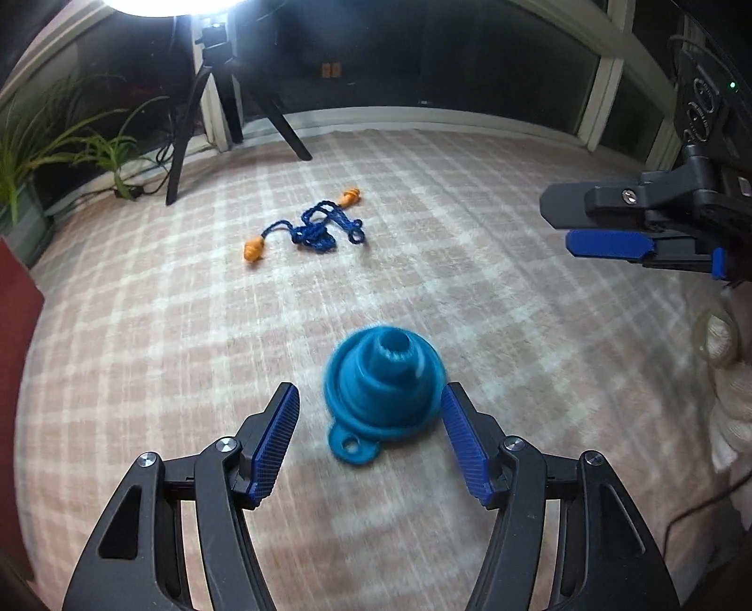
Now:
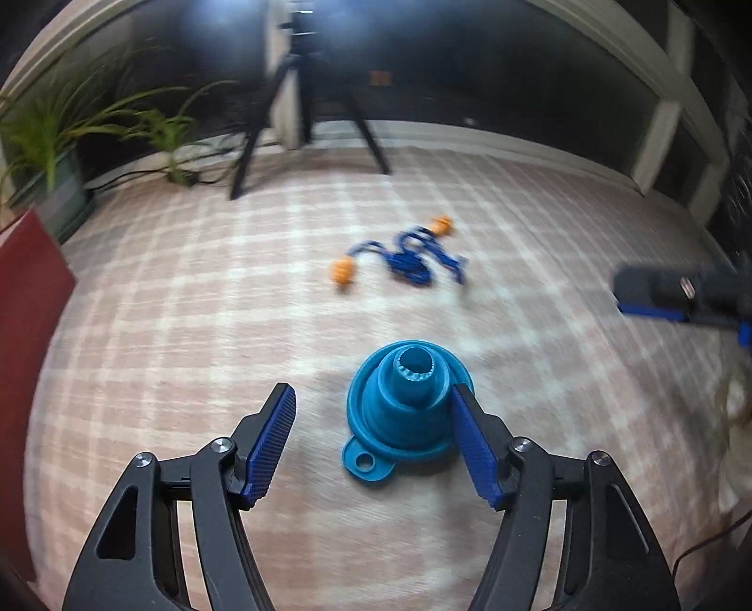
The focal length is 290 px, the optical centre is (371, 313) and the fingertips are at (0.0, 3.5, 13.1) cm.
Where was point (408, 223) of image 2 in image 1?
[319, 200]
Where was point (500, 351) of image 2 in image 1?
[401, 302]
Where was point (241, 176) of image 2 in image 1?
[175, 183]
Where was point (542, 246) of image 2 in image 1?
[457, 203]
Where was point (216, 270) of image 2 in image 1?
[154, 267]
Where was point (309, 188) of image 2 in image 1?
[235, 183]
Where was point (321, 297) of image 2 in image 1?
[235, 275]
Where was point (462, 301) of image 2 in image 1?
[362, 261]
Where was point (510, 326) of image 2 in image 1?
[412, 277]
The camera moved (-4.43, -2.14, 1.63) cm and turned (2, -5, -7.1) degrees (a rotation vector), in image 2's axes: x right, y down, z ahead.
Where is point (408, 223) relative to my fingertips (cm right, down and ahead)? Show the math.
Match in image 1: (319, 200)
Lens distortion: too large to triangulate
Depth by eye ≈ 23.7 cm
Right of the camera ≈ 3.2 cm
Down from the camera ≈ -7.6 cm
From the fingertips = (right, down, depth) - fingertips = (3.2, -7.6, 23.7) - (0.0, 3.5, 13.1) = (3.2, -11.1, 10.6) cm
If I closed now, would that point be between the fingertips? no
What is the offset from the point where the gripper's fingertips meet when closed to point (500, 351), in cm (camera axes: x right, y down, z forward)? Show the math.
Match in image 1: (401, 302)
Lens distortion: too large to triangulate
Depth by eye ≈ 16.4 cm
Right of the camera ≈ 7.9 cm
Down from the camera ≈ 2.4 cm
From the fingertips = (right, down, depth) - fingertips = (7.9, 2.4, 16.4) - (0.0, 3.5, 13.1) = (7.9, -1.1, 3.3) cm
If I closed now, would that point be between the fingertips? no
